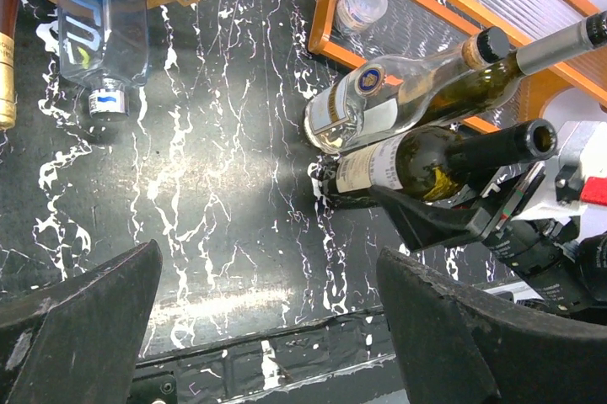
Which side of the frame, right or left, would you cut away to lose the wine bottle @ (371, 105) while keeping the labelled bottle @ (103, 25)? Right.
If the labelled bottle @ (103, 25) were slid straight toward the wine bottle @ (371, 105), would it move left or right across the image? Right.
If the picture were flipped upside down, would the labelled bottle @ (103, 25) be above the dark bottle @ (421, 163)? No.
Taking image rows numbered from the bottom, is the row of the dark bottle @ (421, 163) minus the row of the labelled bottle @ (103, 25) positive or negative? Negative.
